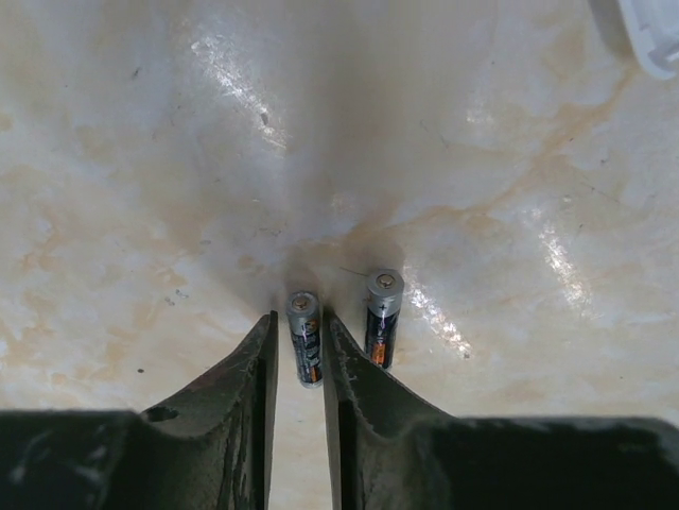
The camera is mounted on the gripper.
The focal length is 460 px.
From the camera, how far is pixel <457, 106>? Answer: Approx. 94 mm
Give the depth of pixel <611, 174> relative to the camera. Answer: Approx. 101 mm
Compare pixel <24, 284> with pixel <560, 64>: which one is closer to the camera? Answer: Pixel <560, 64>
